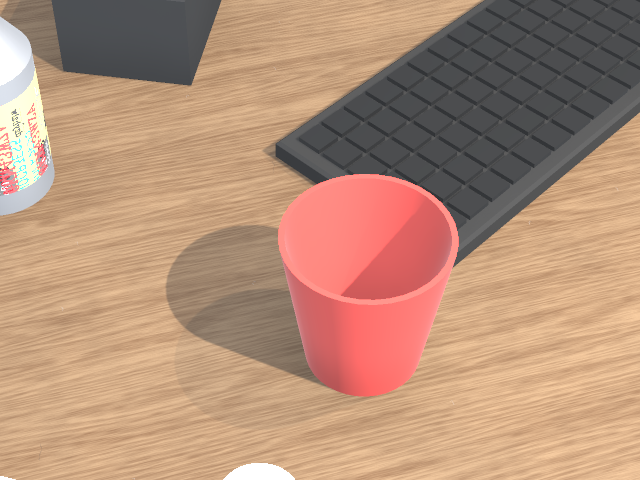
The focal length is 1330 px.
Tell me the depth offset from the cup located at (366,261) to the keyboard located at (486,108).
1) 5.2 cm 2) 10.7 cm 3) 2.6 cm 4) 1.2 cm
2)
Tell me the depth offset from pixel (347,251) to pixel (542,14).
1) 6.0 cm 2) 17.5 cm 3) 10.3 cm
2)
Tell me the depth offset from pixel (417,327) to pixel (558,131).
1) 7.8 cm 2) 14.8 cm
2)
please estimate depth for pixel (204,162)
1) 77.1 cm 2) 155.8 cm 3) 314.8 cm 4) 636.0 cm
1)
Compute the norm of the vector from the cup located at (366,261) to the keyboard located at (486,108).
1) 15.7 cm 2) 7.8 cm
1)
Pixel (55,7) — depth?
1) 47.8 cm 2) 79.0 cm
2)
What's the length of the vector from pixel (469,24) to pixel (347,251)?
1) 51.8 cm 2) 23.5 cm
2)
